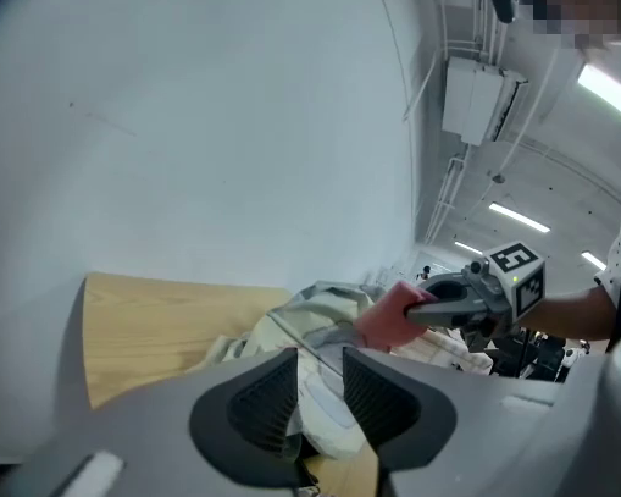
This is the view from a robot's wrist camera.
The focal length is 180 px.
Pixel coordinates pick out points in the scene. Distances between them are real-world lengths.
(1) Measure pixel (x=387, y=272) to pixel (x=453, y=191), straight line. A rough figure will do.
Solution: 2201mm
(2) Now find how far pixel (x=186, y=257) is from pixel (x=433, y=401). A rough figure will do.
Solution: 482mm
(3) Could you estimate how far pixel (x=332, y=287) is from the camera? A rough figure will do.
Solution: 286mm
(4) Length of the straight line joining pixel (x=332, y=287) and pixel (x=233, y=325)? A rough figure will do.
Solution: 218mm
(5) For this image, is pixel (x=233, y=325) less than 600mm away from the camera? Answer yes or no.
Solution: yes
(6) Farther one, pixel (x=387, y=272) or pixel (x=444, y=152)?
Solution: pixel (x=444, y=152)
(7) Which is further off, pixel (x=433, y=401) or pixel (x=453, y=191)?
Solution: pixel (x=453, y=191)
